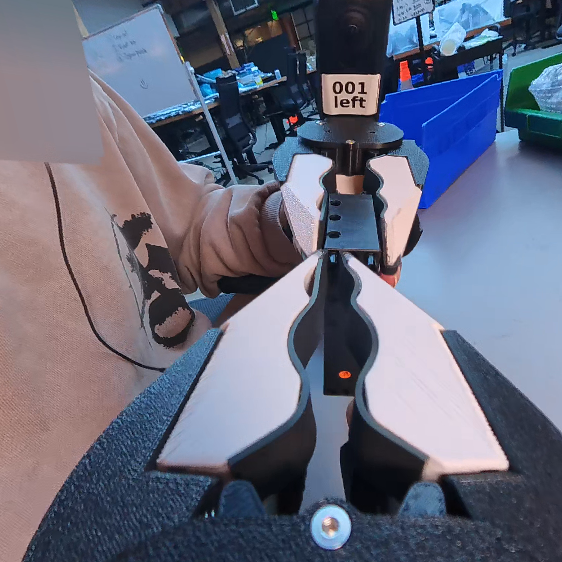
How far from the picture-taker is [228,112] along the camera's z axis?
359.0 centimetres

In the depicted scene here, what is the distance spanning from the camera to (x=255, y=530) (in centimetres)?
5.1

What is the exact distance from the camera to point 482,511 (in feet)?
0.168

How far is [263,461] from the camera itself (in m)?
0.066

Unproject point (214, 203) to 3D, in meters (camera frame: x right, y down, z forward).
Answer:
(-0.066, -0.086, 0.420)

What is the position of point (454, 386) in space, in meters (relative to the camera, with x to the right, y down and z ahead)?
(0.039, 0.023, 0.073)

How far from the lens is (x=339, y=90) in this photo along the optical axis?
0.813ft

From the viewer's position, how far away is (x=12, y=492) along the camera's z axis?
0.581 feet

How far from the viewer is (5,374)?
7.66 inches

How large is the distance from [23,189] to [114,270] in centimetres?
6.7

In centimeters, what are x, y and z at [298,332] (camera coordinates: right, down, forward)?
(0.6, 1.3, 9.5)

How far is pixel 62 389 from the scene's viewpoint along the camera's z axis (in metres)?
0.214

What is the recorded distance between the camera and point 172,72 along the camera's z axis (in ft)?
9.747

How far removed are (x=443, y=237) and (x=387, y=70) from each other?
2.802 meters
